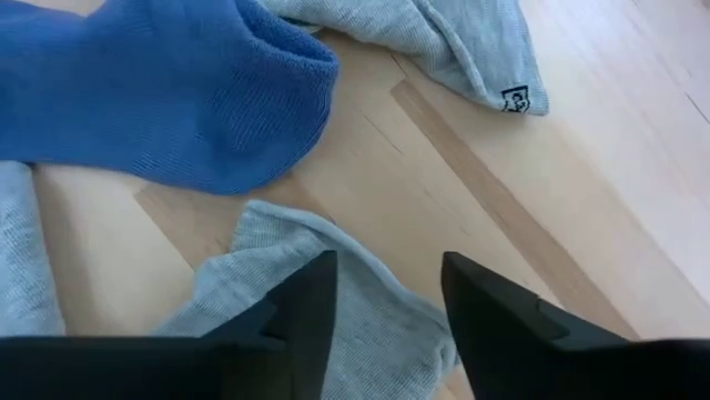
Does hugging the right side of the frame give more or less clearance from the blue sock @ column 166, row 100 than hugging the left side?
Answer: more
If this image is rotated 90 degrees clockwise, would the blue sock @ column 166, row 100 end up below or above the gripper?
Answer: above
